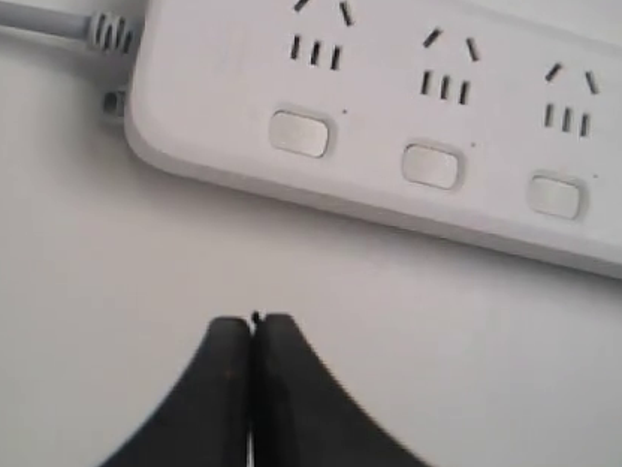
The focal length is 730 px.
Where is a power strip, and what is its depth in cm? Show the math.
Location: (298, 80)
Edge pixels: (418, 229), (472, 6)
Span in pixels = sqrt((472 - 418)**2 + (229 - 6)**2) = 229 px
Physical span ~ 7.1 cm
Distance from the camera = focal length * physical span / span in pixels = 730 * 7.1 / 229 = 22.6 cm
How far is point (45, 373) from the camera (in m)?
0.216
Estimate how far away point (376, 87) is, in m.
0.217
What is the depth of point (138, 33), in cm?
21.7
